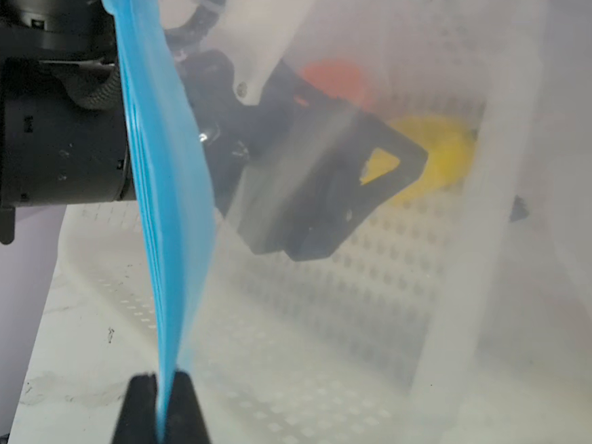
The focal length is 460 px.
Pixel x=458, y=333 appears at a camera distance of 21.1 centimeters.
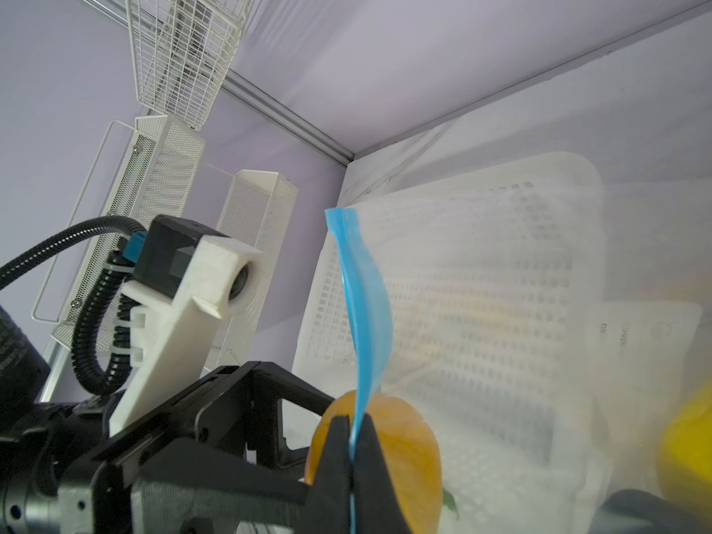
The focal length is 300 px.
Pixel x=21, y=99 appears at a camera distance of 43.4 centimeters.
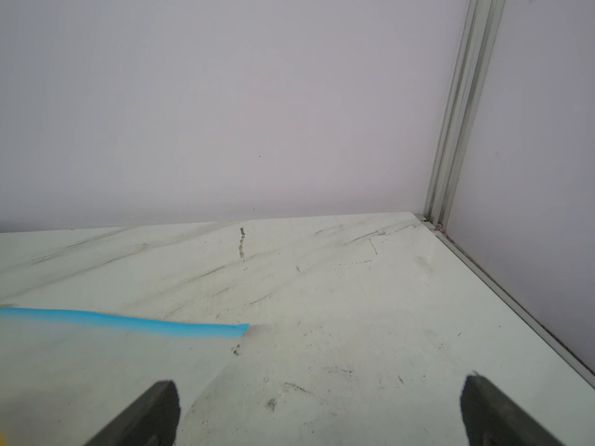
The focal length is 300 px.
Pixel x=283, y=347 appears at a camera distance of 26.1 centimeters.
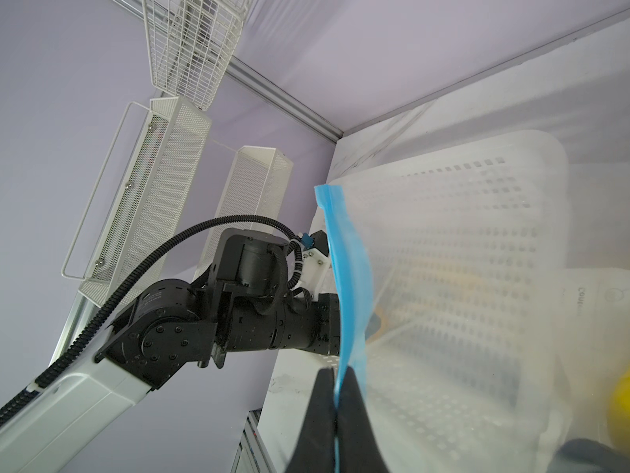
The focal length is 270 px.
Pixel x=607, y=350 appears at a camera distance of 20.4 centimeters.
